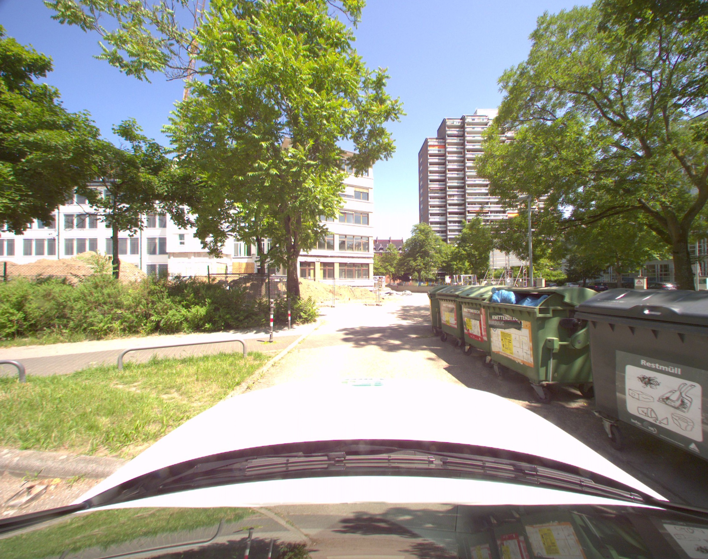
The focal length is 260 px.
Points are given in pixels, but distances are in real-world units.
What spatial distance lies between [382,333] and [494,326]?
3.88 metres

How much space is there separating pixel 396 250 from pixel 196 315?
55227mm

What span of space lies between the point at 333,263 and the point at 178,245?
22518 mm

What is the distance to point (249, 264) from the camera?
136 ft

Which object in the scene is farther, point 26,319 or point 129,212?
point 129,212

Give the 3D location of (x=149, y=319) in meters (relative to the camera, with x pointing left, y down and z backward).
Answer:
(6.50, 1.26, -8.21)

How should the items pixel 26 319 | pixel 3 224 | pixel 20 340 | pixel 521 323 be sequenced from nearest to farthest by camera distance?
pixel 521 323
pixel 20 340
pixel 26 319
pixel 3 224

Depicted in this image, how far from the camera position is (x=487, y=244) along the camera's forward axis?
51.8 feet

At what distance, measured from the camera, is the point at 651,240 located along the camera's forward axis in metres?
16.8

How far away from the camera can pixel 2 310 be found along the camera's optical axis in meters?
6.86

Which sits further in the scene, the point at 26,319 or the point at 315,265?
the point at 315,265

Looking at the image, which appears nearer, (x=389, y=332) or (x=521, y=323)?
(x=521, y=323)

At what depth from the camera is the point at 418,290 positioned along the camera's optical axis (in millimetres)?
45643

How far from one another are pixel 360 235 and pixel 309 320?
3209cm

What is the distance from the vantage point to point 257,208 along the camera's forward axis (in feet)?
24.9

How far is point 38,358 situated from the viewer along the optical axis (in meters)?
4.99

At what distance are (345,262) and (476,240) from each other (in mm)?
26978

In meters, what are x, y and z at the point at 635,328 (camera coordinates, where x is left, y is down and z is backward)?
(-2.28, 0.41, -2.18)

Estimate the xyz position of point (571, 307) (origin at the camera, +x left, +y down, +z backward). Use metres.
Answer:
(-2.16, 0.29, -2.69)

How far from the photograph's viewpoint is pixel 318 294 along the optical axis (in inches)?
941

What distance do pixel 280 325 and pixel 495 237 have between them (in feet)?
36.9

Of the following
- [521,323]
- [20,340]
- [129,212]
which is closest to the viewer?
[521,323]

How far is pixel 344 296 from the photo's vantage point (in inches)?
1004
